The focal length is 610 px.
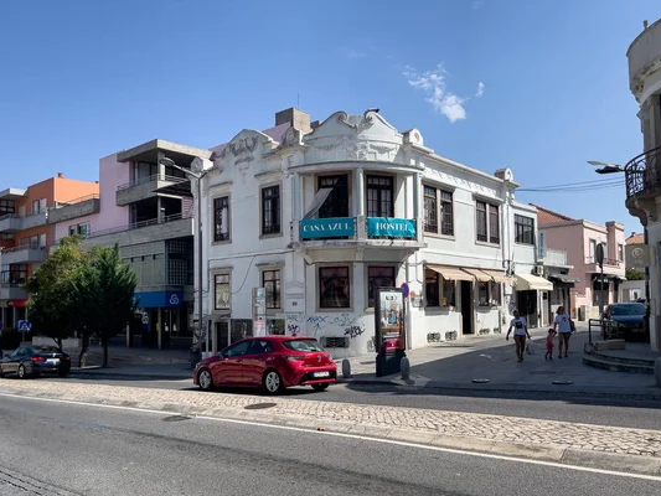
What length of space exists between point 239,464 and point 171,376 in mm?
17354

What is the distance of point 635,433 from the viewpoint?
7.94 metres

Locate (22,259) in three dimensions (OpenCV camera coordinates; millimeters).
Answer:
(-25333, 968, 50266)

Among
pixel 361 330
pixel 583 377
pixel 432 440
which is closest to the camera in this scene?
pixel 432 440

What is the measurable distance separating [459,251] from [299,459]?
23.0 meters

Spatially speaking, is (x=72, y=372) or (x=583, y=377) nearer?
(x=583, y=377)

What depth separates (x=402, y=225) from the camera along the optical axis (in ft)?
81.1

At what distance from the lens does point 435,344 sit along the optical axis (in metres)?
26.8

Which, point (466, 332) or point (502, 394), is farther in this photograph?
point (466, 332)

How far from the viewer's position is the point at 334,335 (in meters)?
24.7

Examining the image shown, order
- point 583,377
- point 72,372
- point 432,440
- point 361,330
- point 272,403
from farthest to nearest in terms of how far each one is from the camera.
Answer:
point 72,372
point 361,330
point 583,377
point 272,403
point 432,440

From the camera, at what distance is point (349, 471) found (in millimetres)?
6910

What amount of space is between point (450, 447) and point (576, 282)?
3744cm

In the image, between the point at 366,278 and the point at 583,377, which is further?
the point at 366,278

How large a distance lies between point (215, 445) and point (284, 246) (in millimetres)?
17997

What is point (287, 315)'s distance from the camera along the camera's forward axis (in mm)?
26006

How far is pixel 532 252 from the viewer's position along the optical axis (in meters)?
36.6

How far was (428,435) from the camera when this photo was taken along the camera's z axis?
8.40 metres

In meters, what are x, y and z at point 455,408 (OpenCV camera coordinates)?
(2.34, 3.00, 11.38)

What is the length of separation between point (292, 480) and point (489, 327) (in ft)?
86.2

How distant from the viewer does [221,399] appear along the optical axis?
13.7m

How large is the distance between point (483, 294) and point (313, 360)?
18.2 m

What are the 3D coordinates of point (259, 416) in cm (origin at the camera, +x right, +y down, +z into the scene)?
(-127, 301, 1093)
